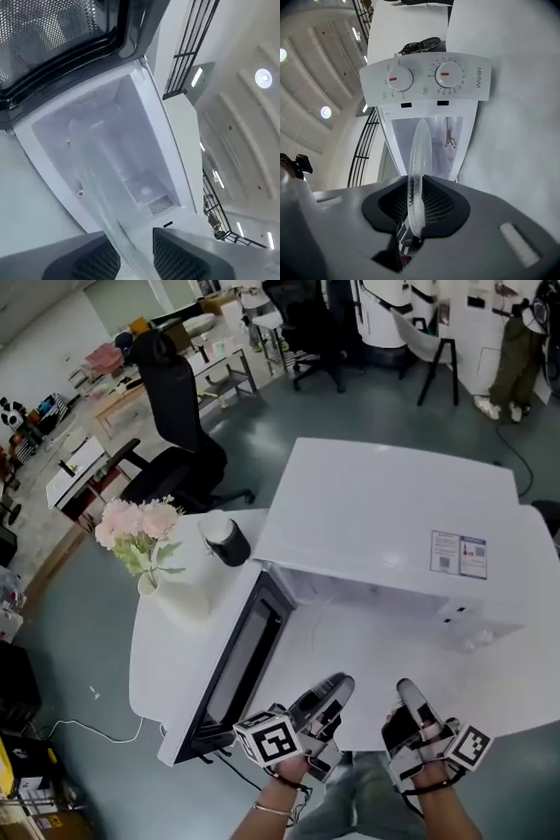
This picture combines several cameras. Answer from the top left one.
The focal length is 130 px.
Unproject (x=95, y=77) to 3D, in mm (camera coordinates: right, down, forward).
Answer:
(-67, -97, 197)

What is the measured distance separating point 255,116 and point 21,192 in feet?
18.817

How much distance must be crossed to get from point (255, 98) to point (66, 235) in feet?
18.698

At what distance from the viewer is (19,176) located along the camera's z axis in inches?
7.53

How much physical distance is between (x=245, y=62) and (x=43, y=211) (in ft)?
19.838

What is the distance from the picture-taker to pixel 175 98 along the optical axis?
3813 millimetres

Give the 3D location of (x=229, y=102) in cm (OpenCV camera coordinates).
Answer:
(347.6, -159.1, 482.2)

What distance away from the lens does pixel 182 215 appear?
0.897 ft

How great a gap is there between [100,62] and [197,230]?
1.213 ft

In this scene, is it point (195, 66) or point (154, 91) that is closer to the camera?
point (154, 91)

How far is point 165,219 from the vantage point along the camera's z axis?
27.0 cm

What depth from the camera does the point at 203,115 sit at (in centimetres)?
589.6

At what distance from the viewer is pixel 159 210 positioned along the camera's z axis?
282 mm

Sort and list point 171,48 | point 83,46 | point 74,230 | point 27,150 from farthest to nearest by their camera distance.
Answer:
point 171,48, point 74,230, point 27,150, point 83,46

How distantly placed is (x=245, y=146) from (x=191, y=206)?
558.8 centimetres

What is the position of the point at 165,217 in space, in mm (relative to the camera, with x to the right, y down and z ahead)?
(60, 175, 270)

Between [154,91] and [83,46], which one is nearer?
[83,46]

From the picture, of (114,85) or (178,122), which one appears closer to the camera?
(114,85)

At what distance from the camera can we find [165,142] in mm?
227

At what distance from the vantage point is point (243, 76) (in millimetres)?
4042

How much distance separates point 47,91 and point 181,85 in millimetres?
4522

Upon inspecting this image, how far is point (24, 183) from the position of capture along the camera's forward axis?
19.6cm

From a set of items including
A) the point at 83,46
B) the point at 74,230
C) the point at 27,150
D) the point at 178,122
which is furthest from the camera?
the point at 178,122
